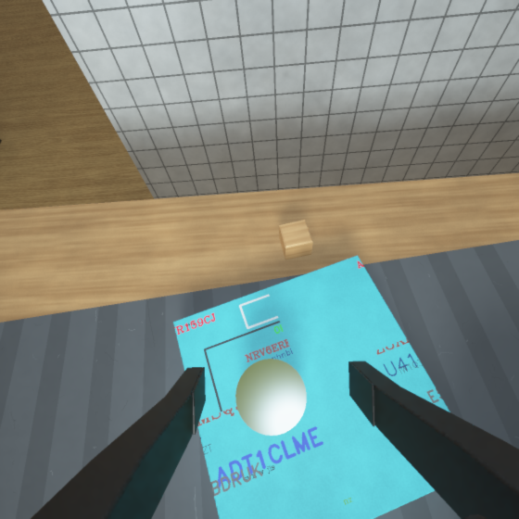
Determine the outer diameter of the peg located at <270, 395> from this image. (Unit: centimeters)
approximately 3 centimetres
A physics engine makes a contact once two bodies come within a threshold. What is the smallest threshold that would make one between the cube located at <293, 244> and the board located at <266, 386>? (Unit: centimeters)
approximately 2 centimetres
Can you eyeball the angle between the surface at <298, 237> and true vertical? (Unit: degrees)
approximately 89°
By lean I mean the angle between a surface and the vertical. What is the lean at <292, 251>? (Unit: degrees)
approximately 0°
